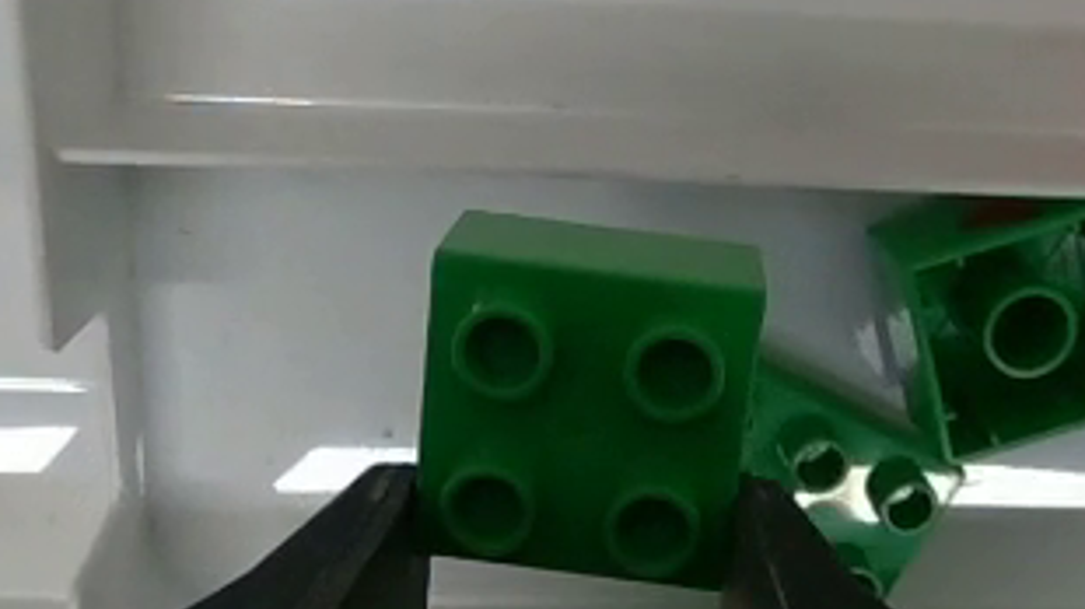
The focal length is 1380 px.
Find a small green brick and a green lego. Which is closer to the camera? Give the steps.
Small green brick: at (866, 477), depth ≈ 21.1 cm
Green lego: at (593, 355), depth ≈ 13.0 cm
Comparison: 13.0 < 21.1
Answer: green lego
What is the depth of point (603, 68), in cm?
19.4
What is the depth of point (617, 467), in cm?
13.3
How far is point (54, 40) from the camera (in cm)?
16.4
